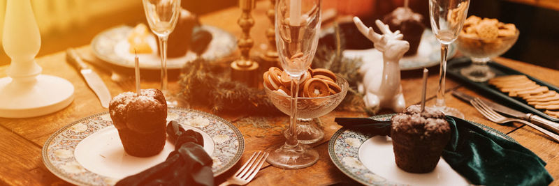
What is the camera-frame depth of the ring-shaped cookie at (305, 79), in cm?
112.2
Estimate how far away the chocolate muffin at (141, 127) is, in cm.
98.3
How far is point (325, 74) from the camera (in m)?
1.18
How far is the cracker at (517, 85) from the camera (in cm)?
145.4
